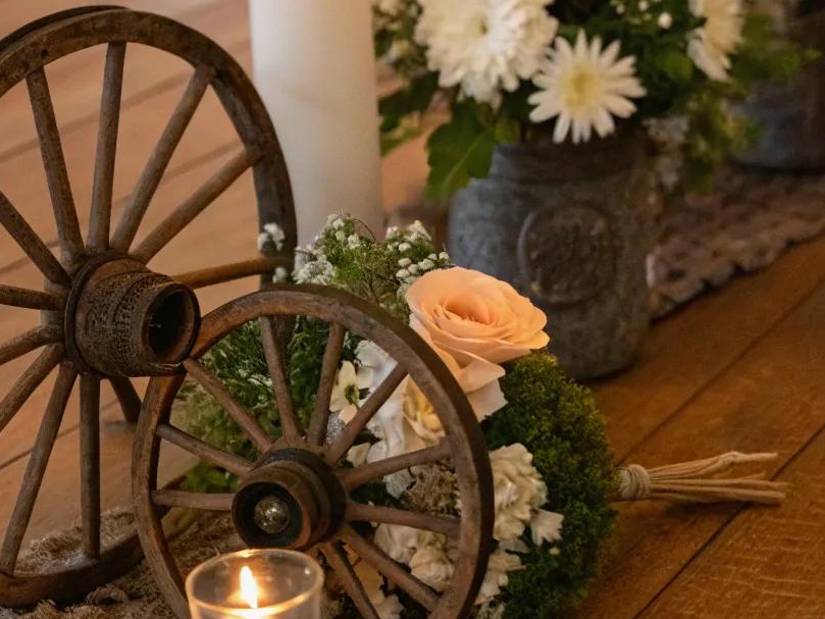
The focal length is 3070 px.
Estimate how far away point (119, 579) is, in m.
1.173
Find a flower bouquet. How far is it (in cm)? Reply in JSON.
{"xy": [564, 40], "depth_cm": 125.9}
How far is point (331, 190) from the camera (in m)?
1.269
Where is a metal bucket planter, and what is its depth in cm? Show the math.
Position in the image: (567, 243)
Edges: (520, 143), (626, 362)
Size in the image = √((626 - 520)² + (362 - 143)²) = 243 px
Actual size ≈ 10.4 cm
Distance from the camera = focal length · actual size / size in the image = 3070 · 10.4 / 243 = 131.4 cm
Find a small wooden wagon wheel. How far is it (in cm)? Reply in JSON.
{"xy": [67, 293], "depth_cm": 113.7}
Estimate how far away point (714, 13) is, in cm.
128.5
